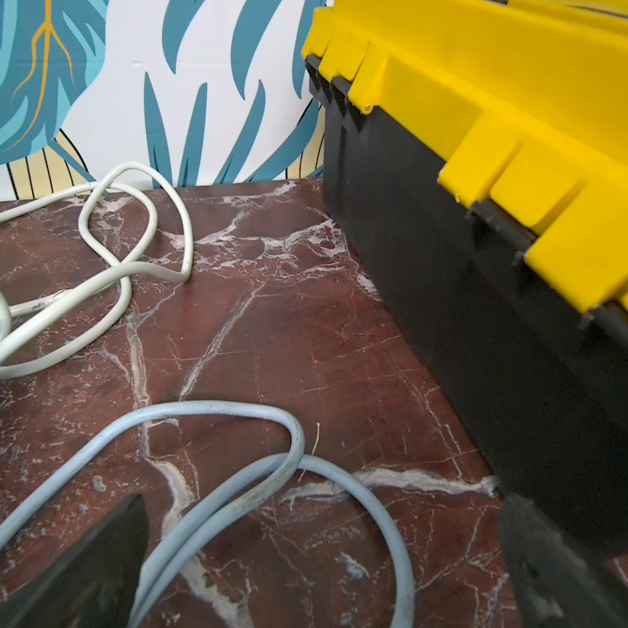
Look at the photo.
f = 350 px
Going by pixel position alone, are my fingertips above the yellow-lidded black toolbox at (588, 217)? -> No.
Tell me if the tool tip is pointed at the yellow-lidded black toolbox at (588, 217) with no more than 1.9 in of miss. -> No
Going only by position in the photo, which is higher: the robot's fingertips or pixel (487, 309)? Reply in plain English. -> In the photo, pixel (487, 309) appears higher than the robot's fingertips.
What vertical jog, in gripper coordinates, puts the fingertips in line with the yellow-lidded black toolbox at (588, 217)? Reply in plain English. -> It's 2.5 in up in the gripper's frame.
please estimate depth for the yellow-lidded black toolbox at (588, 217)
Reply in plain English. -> 4.0 in, roughly.
